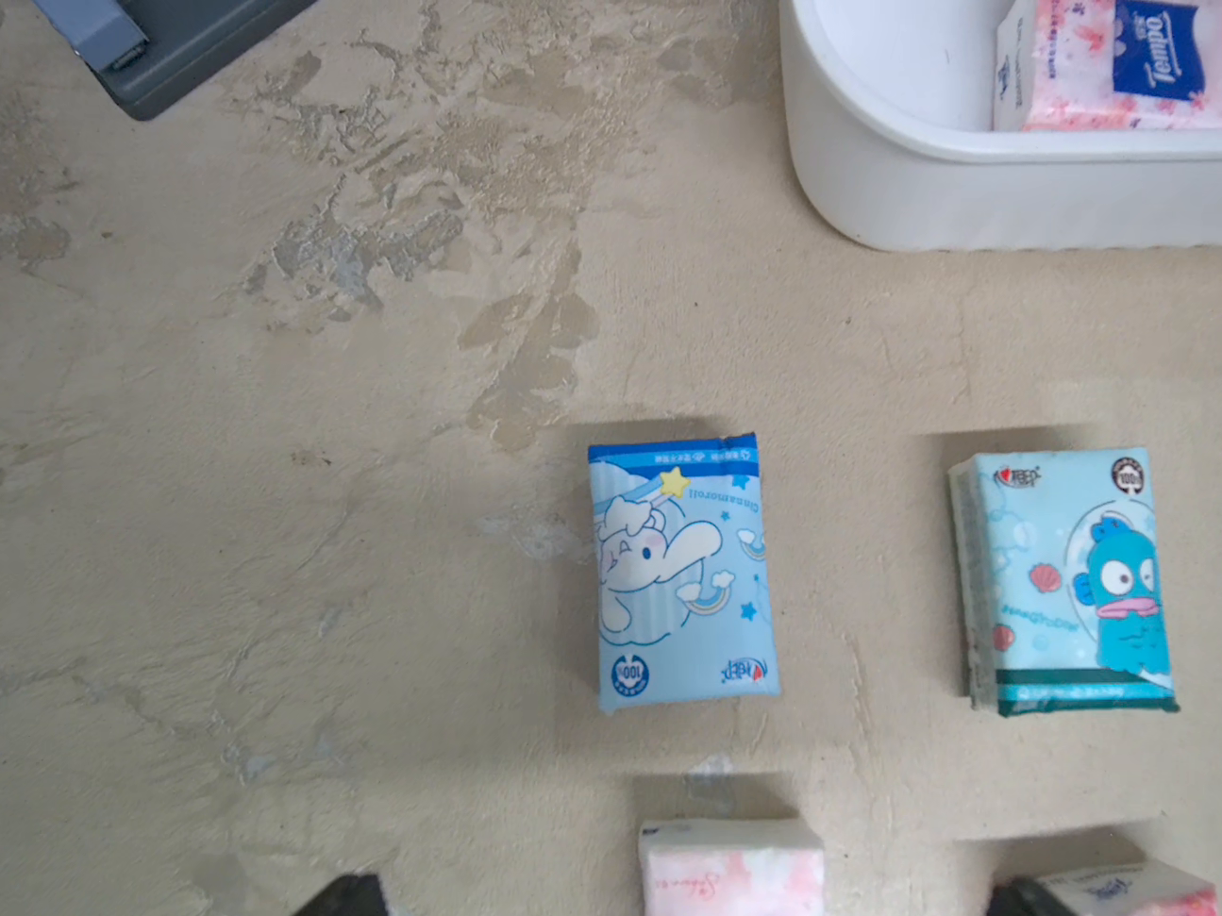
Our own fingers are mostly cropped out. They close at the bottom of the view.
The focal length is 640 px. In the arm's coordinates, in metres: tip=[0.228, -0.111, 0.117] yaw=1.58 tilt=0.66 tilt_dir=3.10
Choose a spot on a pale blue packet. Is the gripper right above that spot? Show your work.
Pale blue packet: pixel (677, 497)
Where the gripper would land: (677, 787)
Error right in the image ≈ 0.000 m
Error up in the image ≈ 0.079 m
Image right, in the arm's axes = (cos(yaw), sin(yaw)) = (cos(1.58), sin(1.58)) = (-0.009, 1.000)
Image up, in the arm's axes = (-sin(yaw), cos(yaw)) = (-1.000, -0.009)
Move = error right × image right + error up × image up = 0.000 × (-0.009, 1.000) + 0.079 × (-1.000, -0.009) = (-0.079, -0.001) m
Target = tip + move = (0.228, -0.111) + (-0.079, -0.001) = (0.149, -0.112) m
Distance to move = √((-0.079)² + (-0.001)²) = 0.079 m
Lined up (within 0.02 m)? 0.079 ≥ 0.02, so no
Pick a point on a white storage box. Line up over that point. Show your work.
White storage box: pixel (911, 174)
Where the gripper would land: (677, 787)
Error right in the image ≈ 0.059 m
Error up in the image ≈ 0.151 m
Image right, in the arm's axes = (cos(yaw), sin(yaw)) = (cos(1.58), sin(1.58)) = (-0.009, 1.000)
Image up, in the arm's axes = (-sin(yaw), cos(yaw)) = (-1.000, -0.009)
Move = error right × image right + error up × image up = 0.059 × (-0.009, 1.000) + 0.151 × (-1.000, -0.009) = (-0.152, 0.058) m
Target = tip + move = (0.228, -0.111) + (-0.152, 0.058) = (0.076, -0.053) m
Distance to move = √((-0.152)² + 0.058²) = 0.163 m
Lined up before moving (within 0.02 m)? 0.163 ≥ 0.02, so no
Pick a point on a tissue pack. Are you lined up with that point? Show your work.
Tissue pack: pixel (1049, 512)
Where the gripper would land: (677, 787)
Error right in the image ≈ 0.108 m
Error up in the image ≈ 0.075 m
Image right, in the arm's axes = (cos(yaw), sin(yaw)) = (cos(1.58), sin(1.58)) = (-0.009, 1.000)
Image up, in the arm's axes = (-sin(yaw), cos(yaw)) = (-1.000, -0.009)
Move = error right × image right + error up × image up = 0.108 × (-0.009, 1.000) + 0.075 × (-1.000, -0.009) = (-0.076, 0.107) m
Target = tip + move = (0.228, -0.111) + (-0.076, 0.107) = (0.152, -0.004) m
Distance to move = √((-0.076)² + 0.107²) = 0.131 m
Lined up (within 0.02 m)? 0.131 ≥ 0.02, so no
